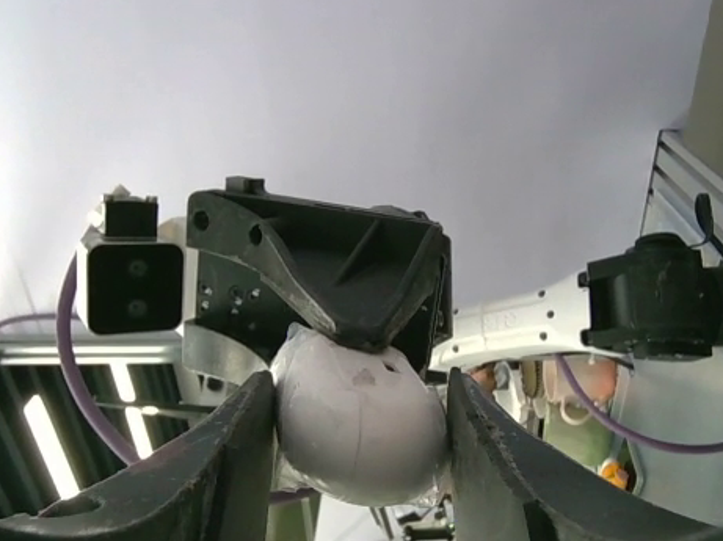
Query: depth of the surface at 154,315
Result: Approximately 0.268 m
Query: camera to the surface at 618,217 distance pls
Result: Approximately 0.762 m
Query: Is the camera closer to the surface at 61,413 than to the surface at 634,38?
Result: No
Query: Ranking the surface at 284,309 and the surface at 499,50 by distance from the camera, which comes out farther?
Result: The surface at 499,50
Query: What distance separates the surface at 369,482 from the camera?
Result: Approximately 0.124 m
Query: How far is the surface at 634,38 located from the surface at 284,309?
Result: Approximately 0.603 m
